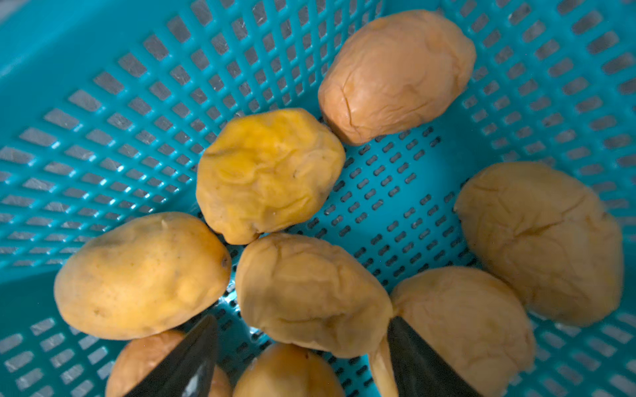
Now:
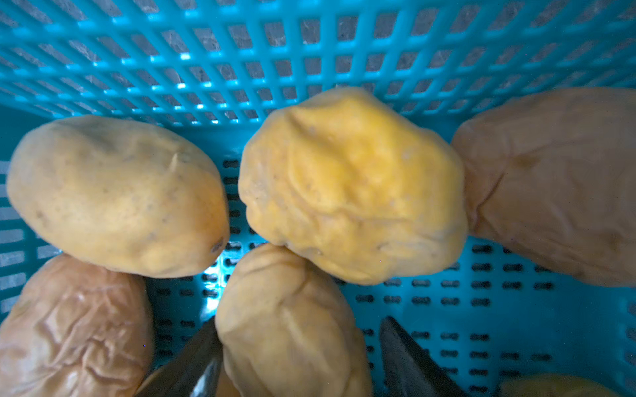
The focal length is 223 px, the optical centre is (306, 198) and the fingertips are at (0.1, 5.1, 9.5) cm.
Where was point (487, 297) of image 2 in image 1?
[412, 172]
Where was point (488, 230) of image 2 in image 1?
[365, 130]
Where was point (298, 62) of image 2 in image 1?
[203, 115]
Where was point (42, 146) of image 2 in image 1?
[75, 269]
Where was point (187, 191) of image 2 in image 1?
[182, 232]
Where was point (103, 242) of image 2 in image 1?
[148, 298]
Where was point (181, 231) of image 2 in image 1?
[193, 258]
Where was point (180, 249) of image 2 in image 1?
[200, 274]
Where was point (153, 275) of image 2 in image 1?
[194, 310]
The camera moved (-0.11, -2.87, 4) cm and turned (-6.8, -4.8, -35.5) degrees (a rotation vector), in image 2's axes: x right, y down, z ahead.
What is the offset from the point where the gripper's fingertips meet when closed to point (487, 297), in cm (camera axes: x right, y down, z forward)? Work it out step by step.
Same point in image 1: (412, 172)
Lens distortion: small, but non-square pixels can throw off triangulation
Depth ≈ 11.3 cm
Right of the camera ≈ 9.2 cm
Down from the camera ≈ 4.7 cm
Offset = (right, down, depth) - fingertips = (9.2, 4.7, 11.3) - (0.1, 5.1, 9.5) = (9.1, -0.4, 1.8) cm
Between the fingers? no
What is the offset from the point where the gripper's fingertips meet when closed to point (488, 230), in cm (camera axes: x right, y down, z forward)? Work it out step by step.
Same point in image 1: (365, 130)
Lens distortion: small, but non-square pixels can throw off triangulation
Depth ≈ 8.4 cm
Right of the camera = (x - centre x) · depth / focal length = (488 - 306) · 8.4 / 223 = 6.9 cm
Down from the camera = (y - centre y) · depth / focal length = (230 - 198) · 8.4 / 223 = 1.2 cm
Offset = (right, down, depth) - fingertips = (6.9, 1.2, 8.4) - (0.1, 5.1, 9.5) = (6.8, -3.9, -1.1) cm
Between the fingers? no
